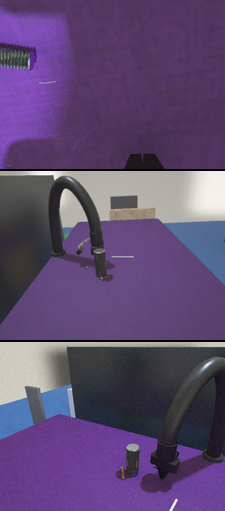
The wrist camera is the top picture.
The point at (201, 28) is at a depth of 7.4 cm.
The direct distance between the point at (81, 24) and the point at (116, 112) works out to 3.6 cm.
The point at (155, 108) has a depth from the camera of 9.3 cm.
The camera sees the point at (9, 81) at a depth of 8.7 cm.
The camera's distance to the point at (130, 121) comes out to 9.7 cm.
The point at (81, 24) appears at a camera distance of 7.4 cm.
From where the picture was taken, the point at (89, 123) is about 9.8 cm away.
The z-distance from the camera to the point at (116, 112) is 9.4 cm.
